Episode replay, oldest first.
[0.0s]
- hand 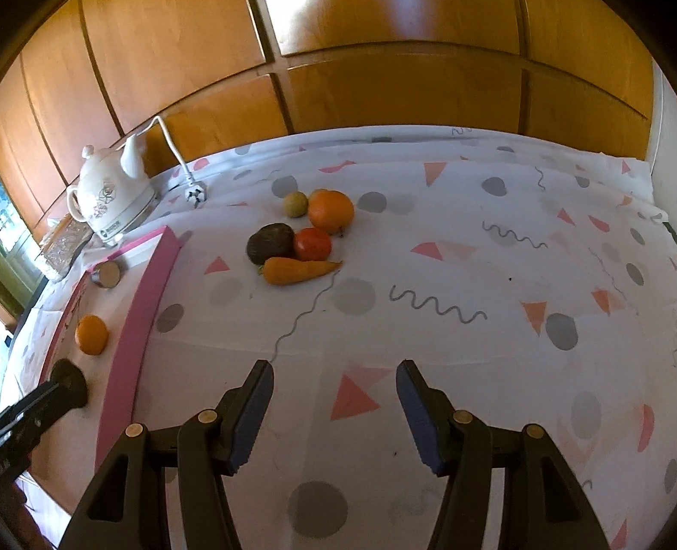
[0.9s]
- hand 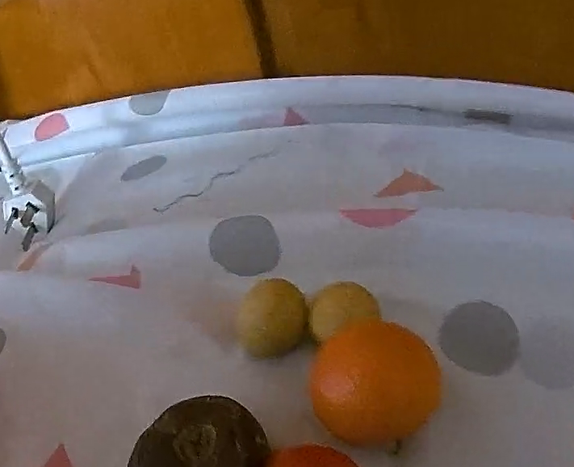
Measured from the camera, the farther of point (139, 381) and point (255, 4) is point (255, 4).
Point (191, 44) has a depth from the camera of 337 millimeters.
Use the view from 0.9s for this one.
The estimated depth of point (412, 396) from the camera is 129 millimeters.
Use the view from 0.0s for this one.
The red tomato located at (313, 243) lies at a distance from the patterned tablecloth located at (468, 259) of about 123 millimeters.
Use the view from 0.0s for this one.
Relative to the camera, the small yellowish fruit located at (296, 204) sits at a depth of 252 millimeters.
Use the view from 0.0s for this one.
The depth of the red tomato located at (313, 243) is 202 millimeters.
